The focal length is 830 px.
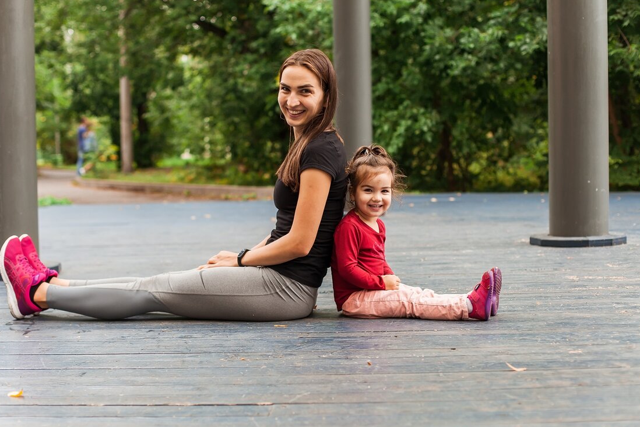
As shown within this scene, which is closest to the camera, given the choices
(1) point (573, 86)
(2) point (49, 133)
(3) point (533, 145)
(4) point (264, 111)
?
(1) point (573, 86)

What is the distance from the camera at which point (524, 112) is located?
13.5 meters

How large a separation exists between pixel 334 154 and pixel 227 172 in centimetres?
1549

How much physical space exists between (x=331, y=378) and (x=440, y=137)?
12.0 metres

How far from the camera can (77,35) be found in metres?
36.4

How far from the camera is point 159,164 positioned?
31.0 m

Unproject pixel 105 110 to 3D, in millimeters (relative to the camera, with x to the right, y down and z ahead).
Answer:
(-7468, -3587, 29155)

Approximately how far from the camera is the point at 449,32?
1246cm

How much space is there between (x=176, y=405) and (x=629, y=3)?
27.2 ft

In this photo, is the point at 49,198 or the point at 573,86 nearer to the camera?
the point at 573,86

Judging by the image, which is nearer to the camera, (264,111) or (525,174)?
(525,174)

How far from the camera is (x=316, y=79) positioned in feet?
11.7

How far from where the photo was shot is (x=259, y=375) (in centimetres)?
285

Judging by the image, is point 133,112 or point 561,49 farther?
point 133,112

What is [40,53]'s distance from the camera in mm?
27553

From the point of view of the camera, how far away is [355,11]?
8.40 meters

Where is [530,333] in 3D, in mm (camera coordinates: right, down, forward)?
(851, 486, 3368)

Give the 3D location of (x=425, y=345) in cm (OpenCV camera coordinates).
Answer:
(41, 51, 322)

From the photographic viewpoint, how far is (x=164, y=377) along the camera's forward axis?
9.36 feet

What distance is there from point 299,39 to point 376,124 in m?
1.86

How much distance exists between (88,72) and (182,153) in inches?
136

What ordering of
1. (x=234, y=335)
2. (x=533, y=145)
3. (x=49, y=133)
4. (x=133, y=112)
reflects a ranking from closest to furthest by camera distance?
(x=234, y=335) < (x=533, y=145) < (x=133, y=112) < (x=49, y=133)

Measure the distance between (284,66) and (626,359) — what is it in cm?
181
